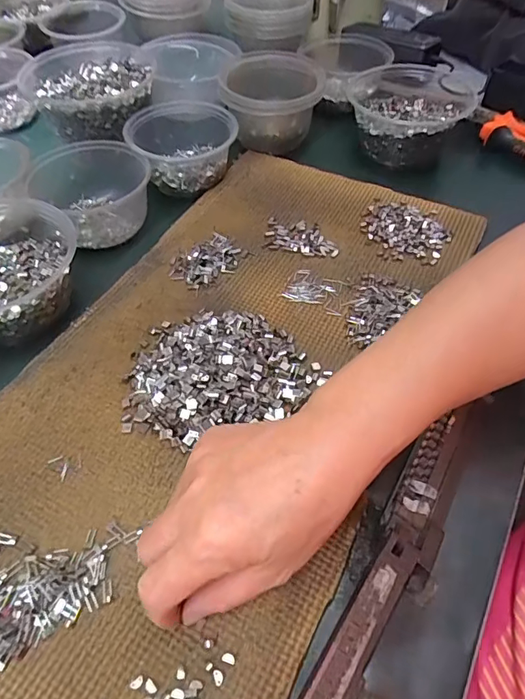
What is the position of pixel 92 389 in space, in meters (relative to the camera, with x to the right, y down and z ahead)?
(-0.125, 0.029, 0.343)

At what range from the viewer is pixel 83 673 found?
239mm

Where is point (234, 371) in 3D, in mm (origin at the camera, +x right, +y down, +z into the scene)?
(-20, 15, 329)

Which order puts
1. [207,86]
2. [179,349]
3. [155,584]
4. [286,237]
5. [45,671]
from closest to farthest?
[155,584]
[45,671]
[179,349]
[286,237]
[207,86]

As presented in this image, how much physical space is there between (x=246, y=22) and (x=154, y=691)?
0.692 metres

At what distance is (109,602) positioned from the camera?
0.843ft

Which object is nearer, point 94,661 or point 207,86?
point 94,661

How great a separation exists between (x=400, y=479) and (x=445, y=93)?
476 millimetres

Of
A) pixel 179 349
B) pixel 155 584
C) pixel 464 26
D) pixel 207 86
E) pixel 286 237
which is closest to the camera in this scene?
pixel 155 584

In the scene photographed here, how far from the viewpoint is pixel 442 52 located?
60.2cm

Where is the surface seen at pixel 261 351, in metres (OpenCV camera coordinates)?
(-0.001, 0.001, 0.346)

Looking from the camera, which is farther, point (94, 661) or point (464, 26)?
point (464, 26)

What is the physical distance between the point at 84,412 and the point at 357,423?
0.653 feet

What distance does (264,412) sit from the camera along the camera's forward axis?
0.319 meters

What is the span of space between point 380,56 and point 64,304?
50.8cm

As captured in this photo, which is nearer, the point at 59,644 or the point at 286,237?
the point at 59,644

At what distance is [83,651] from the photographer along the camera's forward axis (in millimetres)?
244

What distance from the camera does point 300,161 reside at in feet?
1.731

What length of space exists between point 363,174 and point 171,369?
350 mm

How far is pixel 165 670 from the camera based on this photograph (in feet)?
0.779

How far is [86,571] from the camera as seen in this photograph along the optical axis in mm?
264

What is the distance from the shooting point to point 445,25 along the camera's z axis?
590 millimetres

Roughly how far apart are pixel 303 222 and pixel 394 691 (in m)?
0.363
